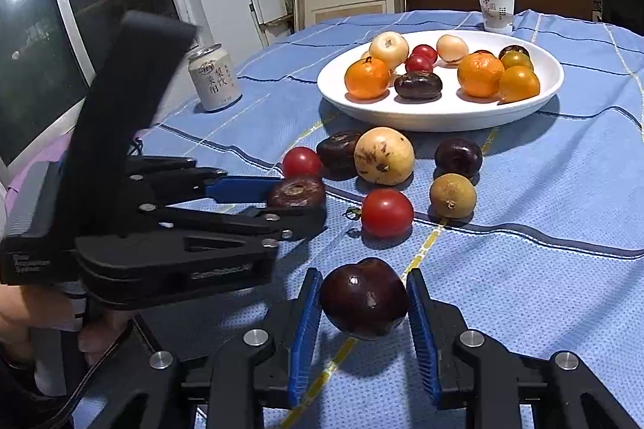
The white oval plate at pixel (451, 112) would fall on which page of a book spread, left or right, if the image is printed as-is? right
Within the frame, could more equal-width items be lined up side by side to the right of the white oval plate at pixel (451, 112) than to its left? no
